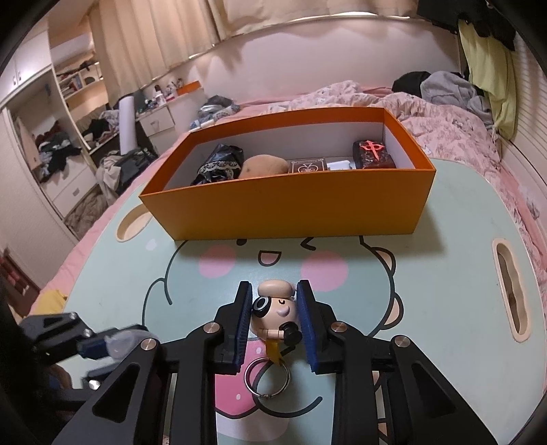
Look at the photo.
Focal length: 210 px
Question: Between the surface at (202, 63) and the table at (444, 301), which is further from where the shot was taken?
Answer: The surface at (202, 63), I'd say.

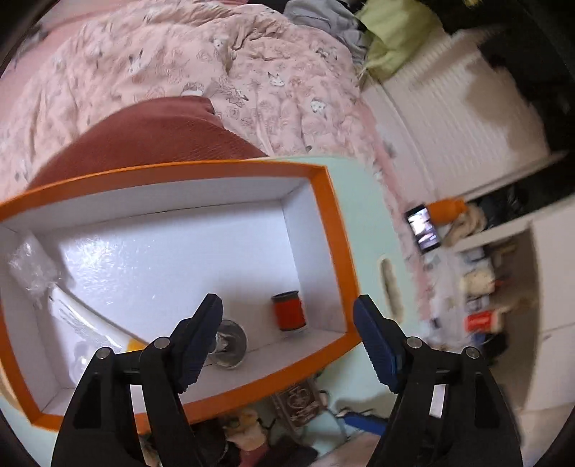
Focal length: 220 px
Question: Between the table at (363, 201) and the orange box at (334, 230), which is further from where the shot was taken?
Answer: The table, I'd say.

